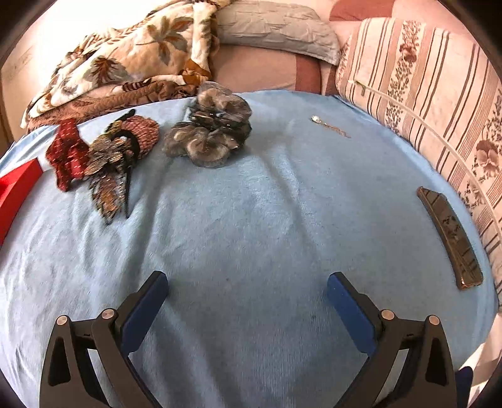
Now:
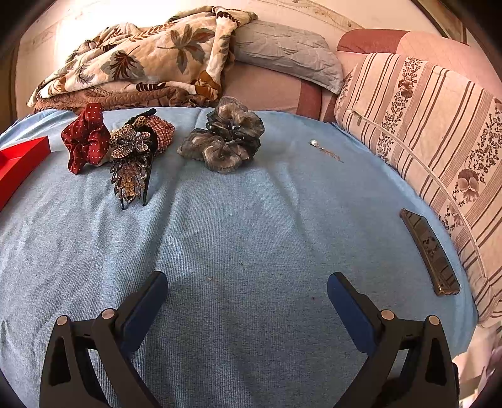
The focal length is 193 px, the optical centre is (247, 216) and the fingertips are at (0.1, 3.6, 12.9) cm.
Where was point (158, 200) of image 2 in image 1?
[139, 211]
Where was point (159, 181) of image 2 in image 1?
[141, 189]
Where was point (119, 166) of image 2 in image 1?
[96, 181]
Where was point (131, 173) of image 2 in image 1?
[110, 185]
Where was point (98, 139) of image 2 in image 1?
[77, 155]
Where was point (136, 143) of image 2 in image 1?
[110, 153]
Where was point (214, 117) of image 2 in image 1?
[196, 107]
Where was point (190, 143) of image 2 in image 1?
[172, 140]
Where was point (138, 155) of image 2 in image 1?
[114, 166]
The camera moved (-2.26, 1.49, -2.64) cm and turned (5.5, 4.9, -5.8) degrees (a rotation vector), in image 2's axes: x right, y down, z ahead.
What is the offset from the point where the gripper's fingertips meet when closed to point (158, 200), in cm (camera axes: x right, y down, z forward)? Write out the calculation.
In image 1: (139, 211)
Lens distortion: too large to triangulate
Estimated depth ≈ 17.3 cm
Right of the camera ≈ -8.6 cm
Down from the camera ≈ -1.5 cm
From the fingertips = (right, down, depth) − fingertips = (-8.6, -1.5, 17.3) − (0.1, 3.6, 12.9) = (-8.7, -5.1, 4.4) cm
Is that point where the fingertips would close? no
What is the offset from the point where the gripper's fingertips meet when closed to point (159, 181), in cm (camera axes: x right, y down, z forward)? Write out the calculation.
In image 1: (141, 189)
Lens distortion: too large to triangulate
Estimated depth ≈ 19.6 cm
Right of the camera ≈ -9.7 cm
Down from the camera ≈ -3.9 cm
From the fingertips = (right, down, depth) − fingertips = (-9.7, -3.9, 19.6) − (0.1, 3.6, 12.9) = (-9.8, -7.5, 6.7) cm
Is that point where the fingertips would close? no
